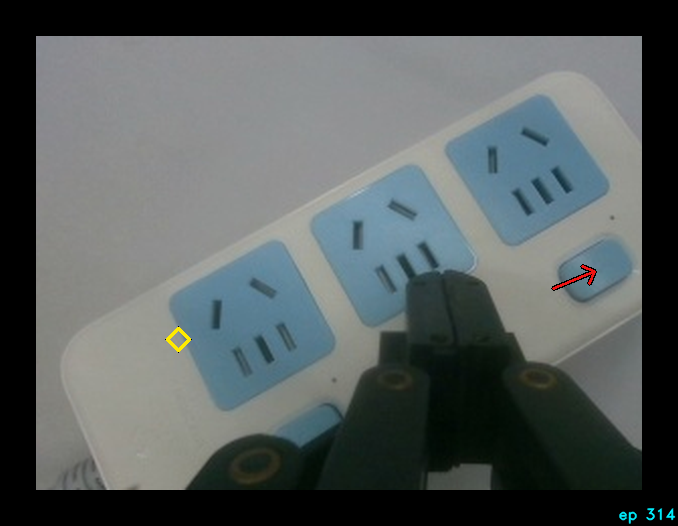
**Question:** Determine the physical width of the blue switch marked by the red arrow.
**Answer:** 1.1 centimeters

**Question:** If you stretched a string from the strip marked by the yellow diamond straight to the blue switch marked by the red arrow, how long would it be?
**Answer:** 10.8 centimeters

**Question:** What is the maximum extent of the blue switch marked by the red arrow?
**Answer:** 1.8 centimeters

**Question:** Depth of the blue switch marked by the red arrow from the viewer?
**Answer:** 11.2 centimeters

